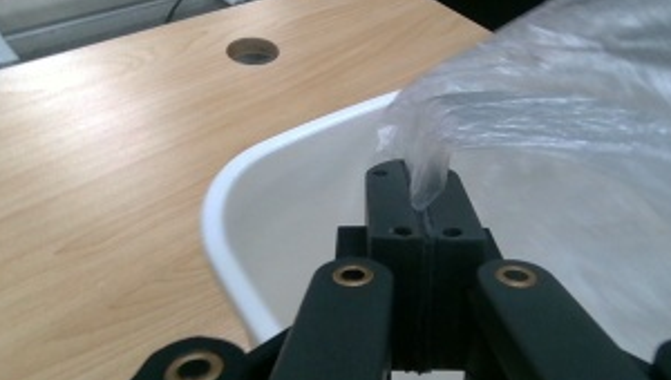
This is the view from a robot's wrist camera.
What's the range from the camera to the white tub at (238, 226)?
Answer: 13.8 cm.
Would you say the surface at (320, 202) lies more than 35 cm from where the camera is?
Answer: No.
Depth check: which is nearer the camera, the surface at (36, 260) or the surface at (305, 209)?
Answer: The surface at (305, 209).
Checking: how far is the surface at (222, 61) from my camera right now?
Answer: 46.2 cm.
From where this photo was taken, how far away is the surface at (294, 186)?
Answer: 16.2 cm.
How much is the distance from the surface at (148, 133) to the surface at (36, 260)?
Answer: 12.6 cm.
